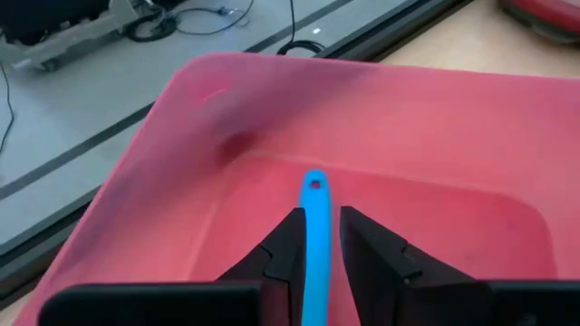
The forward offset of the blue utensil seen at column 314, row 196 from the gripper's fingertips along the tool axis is 4.0cm.
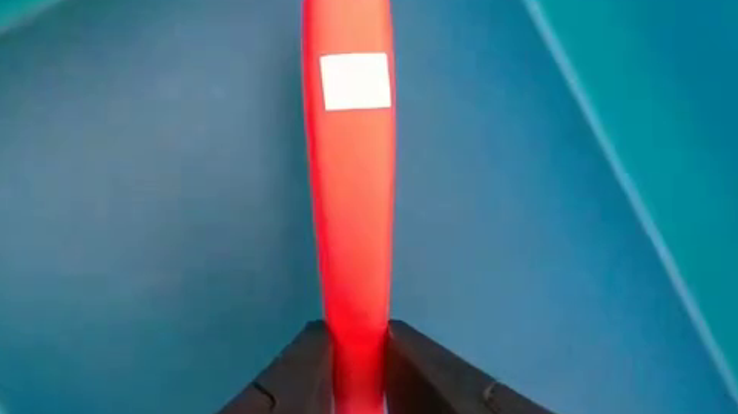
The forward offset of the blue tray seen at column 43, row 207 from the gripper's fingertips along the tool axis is 1.4cm.
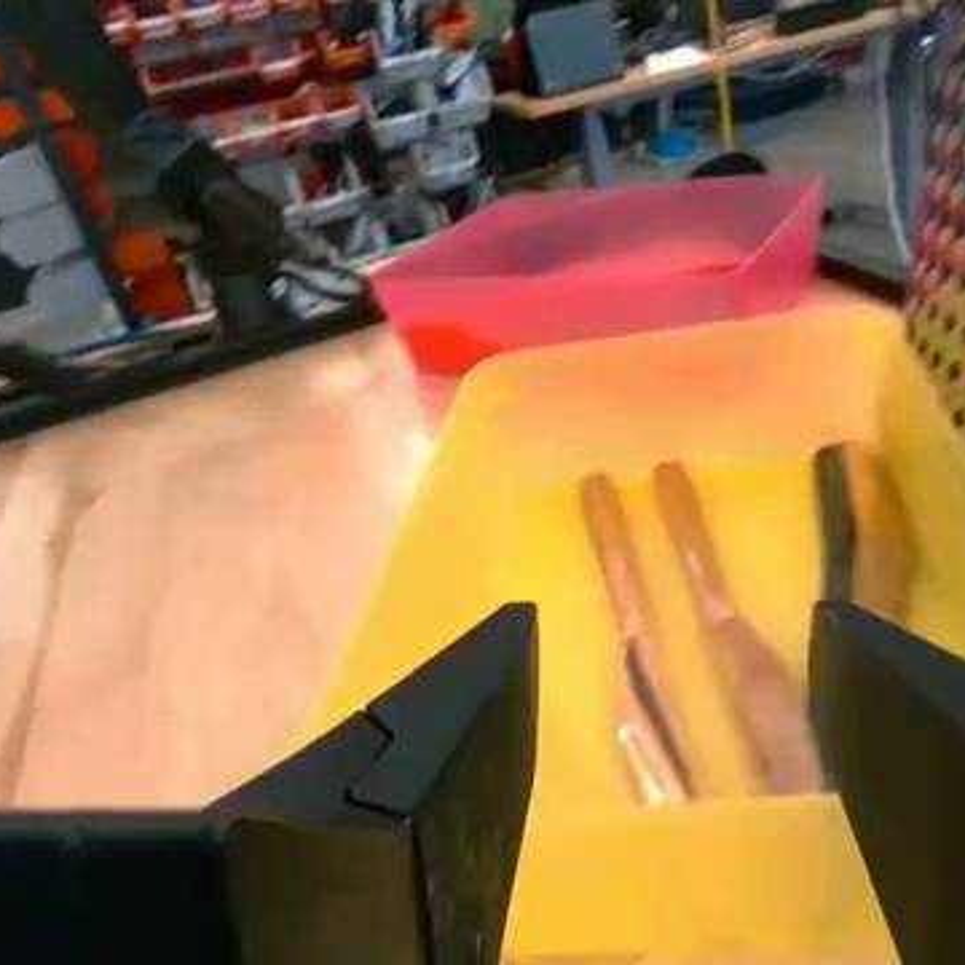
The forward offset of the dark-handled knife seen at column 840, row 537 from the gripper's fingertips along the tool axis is 22.4cm.
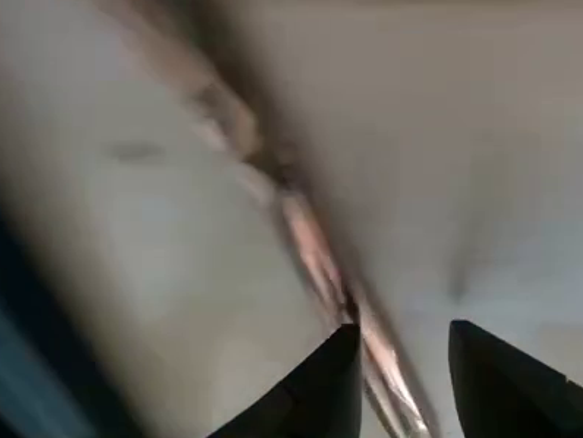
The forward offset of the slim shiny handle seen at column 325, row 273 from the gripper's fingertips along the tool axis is 0.6cm.
